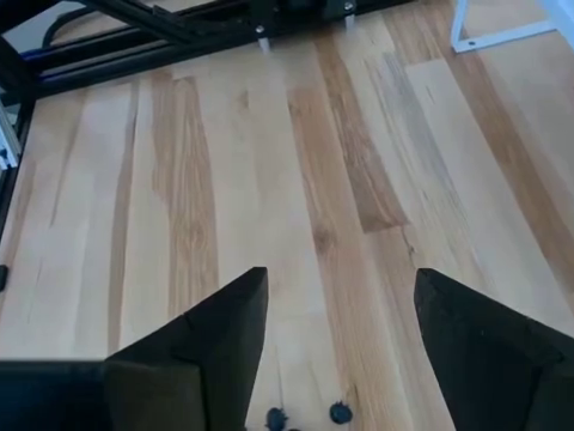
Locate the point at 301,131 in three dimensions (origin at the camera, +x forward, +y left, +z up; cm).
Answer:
(39.8, -1.6, 8.7)

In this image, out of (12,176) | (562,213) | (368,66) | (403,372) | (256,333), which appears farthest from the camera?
(12,176)

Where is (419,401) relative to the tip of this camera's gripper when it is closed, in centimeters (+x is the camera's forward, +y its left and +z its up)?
(15.3, -7.6, -11.0)

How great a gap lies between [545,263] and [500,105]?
162 mm

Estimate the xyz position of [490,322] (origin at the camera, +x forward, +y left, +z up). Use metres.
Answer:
(0.070, -0.038, -0.020)

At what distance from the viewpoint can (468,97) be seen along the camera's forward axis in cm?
37.4

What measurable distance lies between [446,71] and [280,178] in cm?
20.9

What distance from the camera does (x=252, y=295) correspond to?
0.085 m

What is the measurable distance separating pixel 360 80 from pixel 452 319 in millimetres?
375

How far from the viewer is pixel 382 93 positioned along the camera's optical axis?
1.309ft

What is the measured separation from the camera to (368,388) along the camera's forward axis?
273 millimetres

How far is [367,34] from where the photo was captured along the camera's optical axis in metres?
0.446

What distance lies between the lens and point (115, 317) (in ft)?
1.121

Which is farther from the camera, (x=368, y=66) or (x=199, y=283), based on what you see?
(x=368, y=66)

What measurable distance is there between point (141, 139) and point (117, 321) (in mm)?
203

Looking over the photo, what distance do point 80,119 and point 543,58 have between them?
0.521 meters

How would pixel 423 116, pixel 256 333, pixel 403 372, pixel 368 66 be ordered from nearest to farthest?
pixel 256 333 → pixel 403 372 → pixel 423 116 → pixel 368 66

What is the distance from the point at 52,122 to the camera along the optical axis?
0.485 meters

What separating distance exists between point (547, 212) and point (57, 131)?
52.6 centimetres

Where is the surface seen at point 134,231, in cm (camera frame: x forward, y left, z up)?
(38.1, 14.7, -1.6)

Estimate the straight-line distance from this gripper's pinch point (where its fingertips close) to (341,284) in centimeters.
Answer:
21.0

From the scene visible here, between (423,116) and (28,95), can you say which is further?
(28,95)

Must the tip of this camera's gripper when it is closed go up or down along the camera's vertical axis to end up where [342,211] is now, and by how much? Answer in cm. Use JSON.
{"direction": "up", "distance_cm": 2.2}

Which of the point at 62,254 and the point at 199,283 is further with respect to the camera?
the point at 62,254

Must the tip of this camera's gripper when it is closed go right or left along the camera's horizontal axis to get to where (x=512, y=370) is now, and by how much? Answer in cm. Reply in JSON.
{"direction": "right", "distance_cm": 2.1}

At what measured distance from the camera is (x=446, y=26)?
1.396 feet

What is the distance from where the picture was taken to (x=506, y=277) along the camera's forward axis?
0.944 feet
